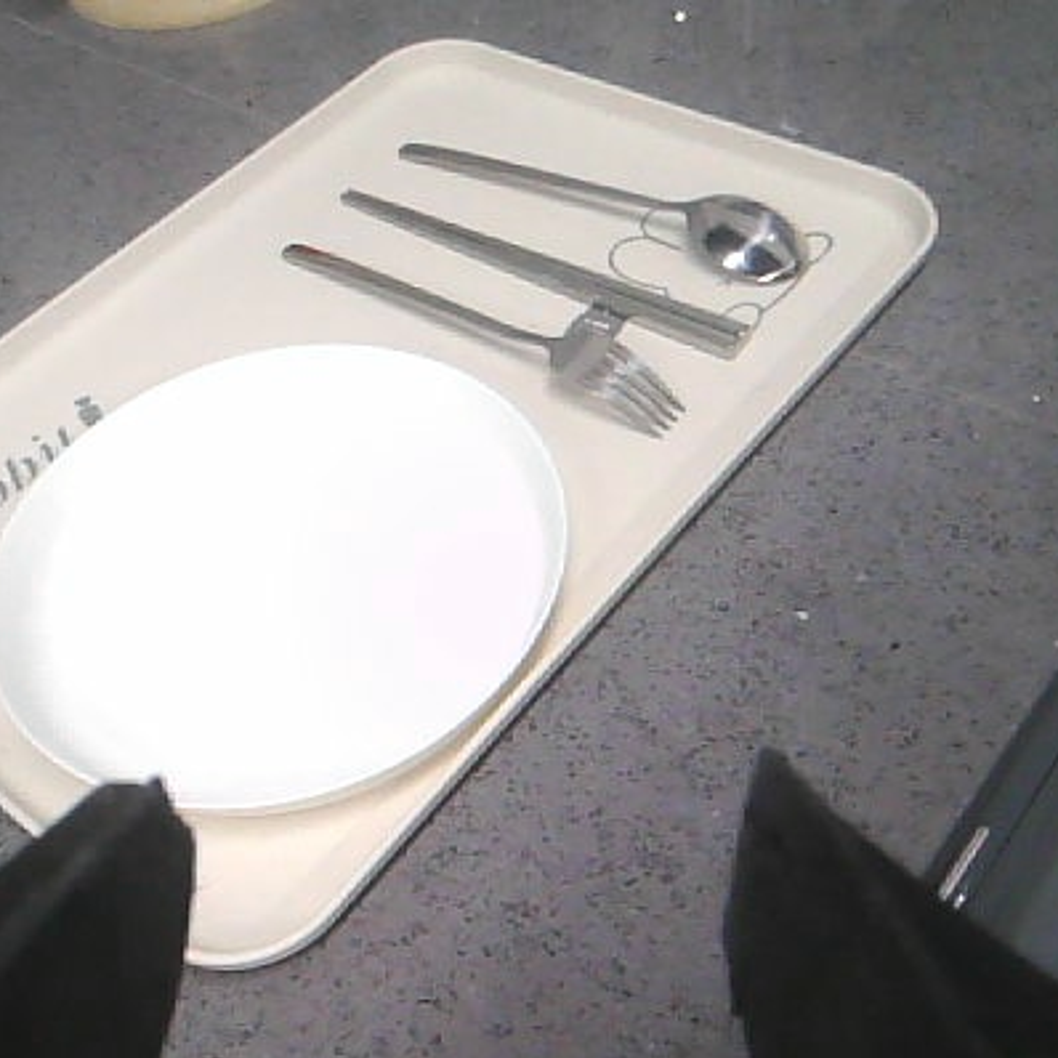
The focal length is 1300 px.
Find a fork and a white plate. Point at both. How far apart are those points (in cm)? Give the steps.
Fork: at (596, 365), depth ≈ 45.5 cm
White plate: at (283, 572), depth ≈ 41.9 cm
Gap across the image ≈ 12.7 cm
Depth gap = 45.5 − 41.9 = 3.6 cm
Straight-line distance = √(gap across the image² + depth gap²) = √(12.7² + 3.6²) = 13.2 cm
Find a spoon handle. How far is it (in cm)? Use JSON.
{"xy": [461, 160], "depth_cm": 54.9}
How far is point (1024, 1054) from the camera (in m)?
0.07
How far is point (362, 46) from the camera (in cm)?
62.3
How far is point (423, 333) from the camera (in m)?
0.49
